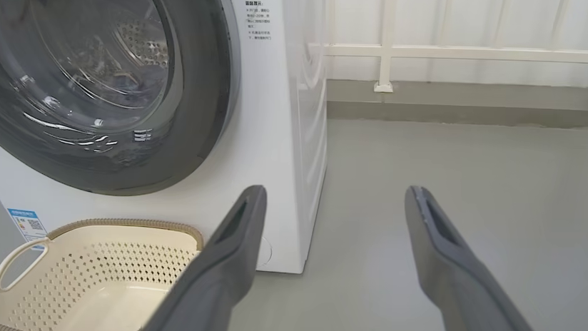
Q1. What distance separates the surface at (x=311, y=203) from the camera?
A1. 67.7 centimetres

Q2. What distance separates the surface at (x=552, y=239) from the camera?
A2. 65.9 centimetres

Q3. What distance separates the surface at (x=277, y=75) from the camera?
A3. 43.6 centimetres

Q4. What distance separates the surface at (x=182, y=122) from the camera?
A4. 45.2 centimetres

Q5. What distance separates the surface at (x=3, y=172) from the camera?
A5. 61.4 centimetres

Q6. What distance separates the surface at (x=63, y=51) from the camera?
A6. 50.1 centimetres

